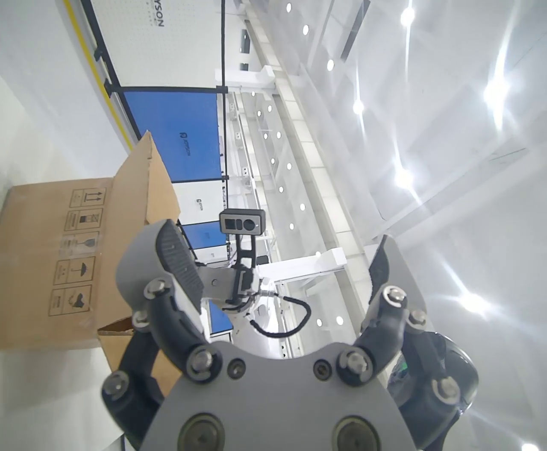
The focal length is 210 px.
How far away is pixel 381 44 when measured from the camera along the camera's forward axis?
4.042 meters

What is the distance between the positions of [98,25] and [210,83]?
0.975 metres

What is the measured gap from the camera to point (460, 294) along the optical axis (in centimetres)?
366.3

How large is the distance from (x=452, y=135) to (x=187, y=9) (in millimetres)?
4256

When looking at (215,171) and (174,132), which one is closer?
(174,132)

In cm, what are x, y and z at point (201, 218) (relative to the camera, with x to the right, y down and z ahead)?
(-160.7, -15.3, 419.4)

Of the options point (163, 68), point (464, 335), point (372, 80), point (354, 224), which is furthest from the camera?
point (354, 224)

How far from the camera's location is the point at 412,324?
7.6cm

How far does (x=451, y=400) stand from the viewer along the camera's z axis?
5.4cm

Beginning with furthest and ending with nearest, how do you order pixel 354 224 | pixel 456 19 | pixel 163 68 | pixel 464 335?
pixel 354 224 → pixel 464 335 → pixel 456 19 → pixel 163 68

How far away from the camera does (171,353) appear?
2.54 inches

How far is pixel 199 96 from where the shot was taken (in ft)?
6.999

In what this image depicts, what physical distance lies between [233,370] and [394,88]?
5.471 m

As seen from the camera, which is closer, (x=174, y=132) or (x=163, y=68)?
(x=163, y=68)

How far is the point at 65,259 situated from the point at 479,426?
19.863 feet

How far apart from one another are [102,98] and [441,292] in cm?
594.7

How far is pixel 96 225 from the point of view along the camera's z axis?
287 mm

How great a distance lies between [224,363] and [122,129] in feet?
9.782

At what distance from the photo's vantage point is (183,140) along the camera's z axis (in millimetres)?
2536

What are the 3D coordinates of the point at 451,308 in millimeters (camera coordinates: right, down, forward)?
(3361, 1629, 3797)

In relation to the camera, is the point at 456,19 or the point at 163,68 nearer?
the point at 163,68

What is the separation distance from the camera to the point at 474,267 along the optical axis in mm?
3453

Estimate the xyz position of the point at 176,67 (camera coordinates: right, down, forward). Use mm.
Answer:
(-978, -1501, 1859)
